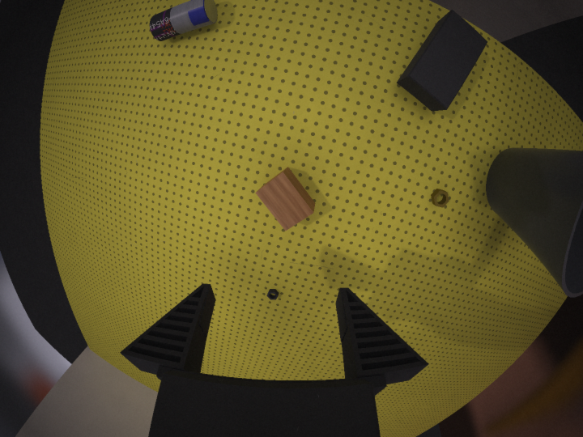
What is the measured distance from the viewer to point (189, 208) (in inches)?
8.20

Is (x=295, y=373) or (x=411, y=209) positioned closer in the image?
(x=411, y=209)

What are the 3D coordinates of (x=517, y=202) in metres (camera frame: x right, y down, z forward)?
(0.151, -0.011, 0.115)

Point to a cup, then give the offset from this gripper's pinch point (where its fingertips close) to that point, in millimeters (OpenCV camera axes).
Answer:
(543, 207), offset (152, -46, -37)

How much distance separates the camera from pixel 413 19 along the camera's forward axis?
125 mm

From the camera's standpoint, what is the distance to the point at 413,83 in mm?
127

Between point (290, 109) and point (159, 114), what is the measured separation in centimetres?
11.6

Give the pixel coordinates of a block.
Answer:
(287,199)

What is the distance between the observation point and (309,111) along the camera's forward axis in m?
0.165

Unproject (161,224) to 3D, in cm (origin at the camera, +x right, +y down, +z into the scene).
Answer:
(-12.9, 0.6, 22.0)

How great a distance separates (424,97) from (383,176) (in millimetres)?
67

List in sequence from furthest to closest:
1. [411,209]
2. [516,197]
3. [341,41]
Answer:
1. [411,209]
2. [341,41]
3. [516,197]

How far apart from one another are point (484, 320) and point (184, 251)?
13.71 inches

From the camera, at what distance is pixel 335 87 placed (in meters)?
0.156

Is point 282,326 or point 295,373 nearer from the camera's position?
point 282,326

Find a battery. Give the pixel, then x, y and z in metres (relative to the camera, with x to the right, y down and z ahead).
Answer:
(183,19), at (-0.080, -0.147, 0.126)

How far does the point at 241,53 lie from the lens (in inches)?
6.08

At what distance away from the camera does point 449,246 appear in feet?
0.610

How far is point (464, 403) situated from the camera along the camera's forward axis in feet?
0.936

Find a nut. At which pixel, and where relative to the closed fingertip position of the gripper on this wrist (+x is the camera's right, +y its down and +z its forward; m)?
(272, 296), offset (-0.010, 0.035, 0.104)

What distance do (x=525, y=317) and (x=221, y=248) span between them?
394 mm
